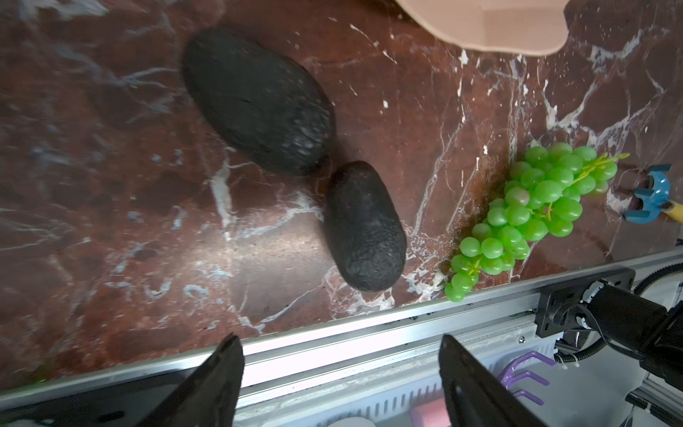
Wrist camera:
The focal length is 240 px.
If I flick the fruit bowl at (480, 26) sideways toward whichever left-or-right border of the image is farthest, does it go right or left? Left.
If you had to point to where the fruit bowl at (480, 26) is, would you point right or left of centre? Right.
